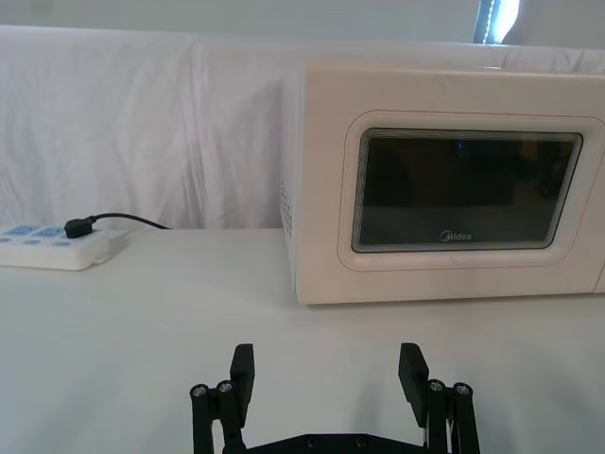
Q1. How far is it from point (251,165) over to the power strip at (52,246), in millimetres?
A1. 325 millimetres

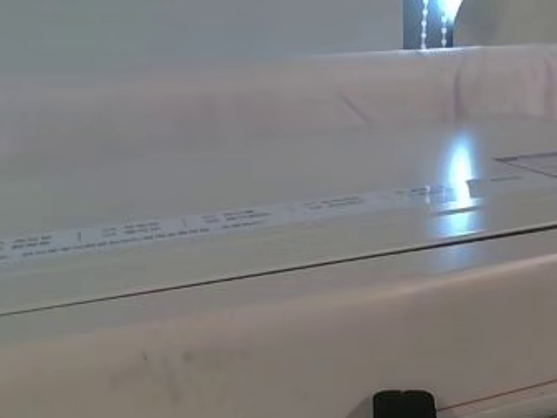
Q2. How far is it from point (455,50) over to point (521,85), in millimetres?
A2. 68 millimetres

